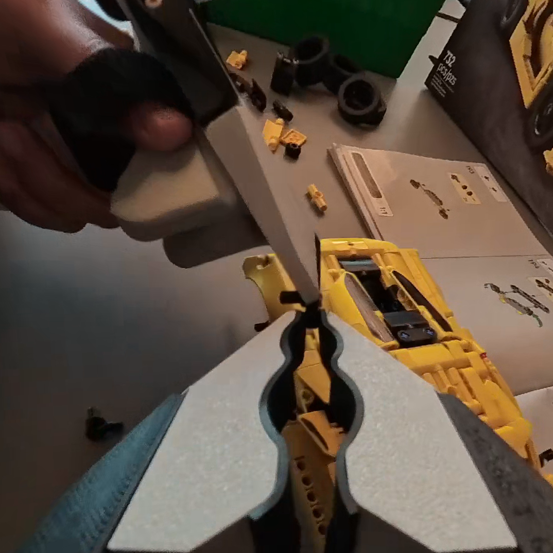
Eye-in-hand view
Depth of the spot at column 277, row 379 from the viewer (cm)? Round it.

10 cm

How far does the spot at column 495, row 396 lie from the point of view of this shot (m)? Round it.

0.18 m

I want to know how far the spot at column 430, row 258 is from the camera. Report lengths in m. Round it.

0.34 m

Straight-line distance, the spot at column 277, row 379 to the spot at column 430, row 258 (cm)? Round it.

27 cm

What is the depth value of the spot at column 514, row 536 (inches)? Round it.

2 in

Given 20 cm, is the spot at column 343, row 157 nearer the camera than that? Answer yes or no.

no

